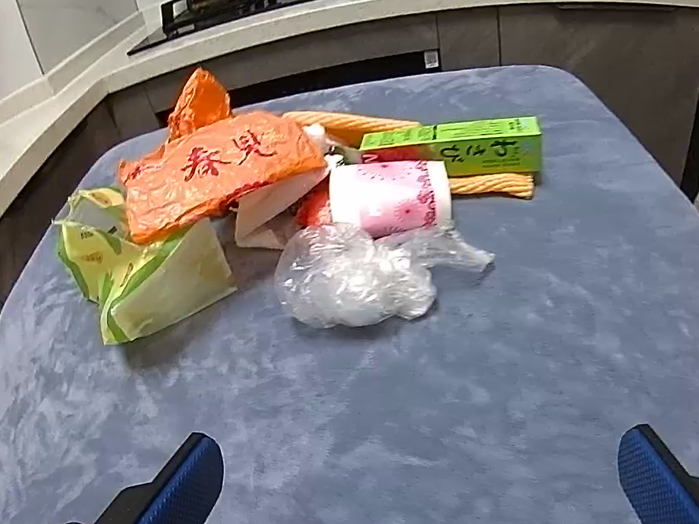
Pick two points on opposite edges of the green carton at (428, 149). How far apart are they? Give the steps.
Real size: about 14.4 cm
Opposite edges: (362, 154), (541, 143)
Size in the image = sqrt((541 - 362)^2 + (154 - 143)^2) = 179 px
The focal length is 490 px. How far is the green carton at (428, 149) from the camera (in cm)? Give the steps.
Depth = focal length * real size / size in the image = 490 * 14.4 / 179 = 39.4 cm
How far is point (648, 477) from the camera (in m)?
0.095
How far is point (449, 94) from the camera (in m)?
0.557
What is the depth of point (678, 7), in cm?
80.3
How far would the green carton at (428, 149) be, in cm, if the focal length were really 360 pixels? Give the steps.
Depth = focal length * real size / size in the image = 360 * 14.4 / 179 = 29.0 cm
